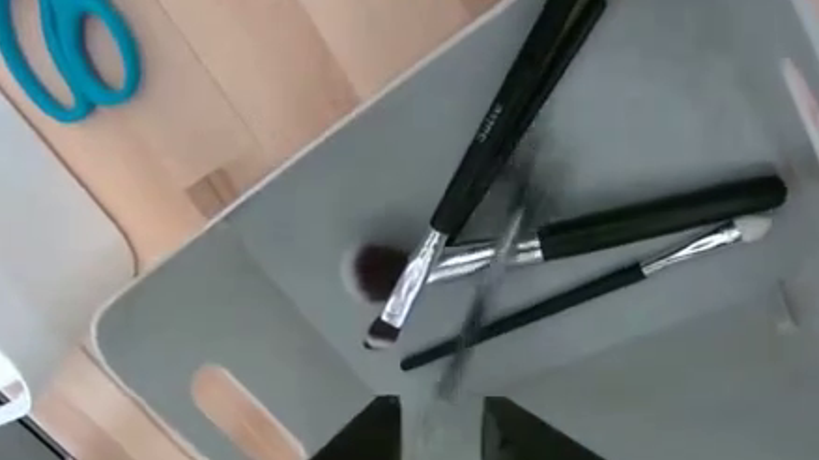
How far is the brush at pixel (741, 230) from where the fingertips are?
Around 5.3 inches.
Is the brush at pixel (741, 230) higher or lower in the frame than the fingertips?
Higher.
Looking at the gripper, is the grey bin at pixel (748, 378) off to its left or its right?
Right.
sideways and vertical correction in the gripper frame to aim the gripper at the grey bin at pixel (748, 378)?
Right: 3.9 inches, down: 1.0 inches.
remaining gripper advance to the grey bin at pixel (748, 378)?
Around 2.7 inches.
